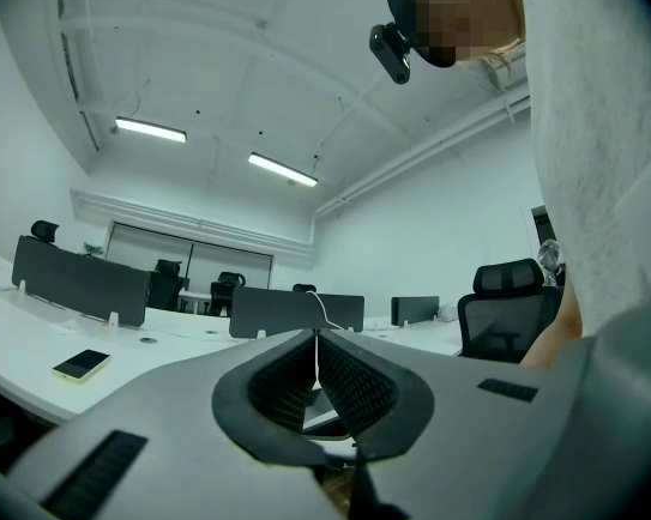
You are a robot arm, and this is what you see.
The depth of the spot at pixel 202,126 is 2.22 m.
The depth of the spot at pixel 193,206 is 3.11 m.
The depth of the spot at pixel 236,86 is 1.70 m.
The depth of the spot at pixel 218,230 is 3.31 m.
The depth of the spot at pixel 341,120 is 2.29 m.
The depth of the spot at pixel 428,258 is 2.26 m.
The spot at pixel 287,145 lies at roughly 2.85 m from the camera.
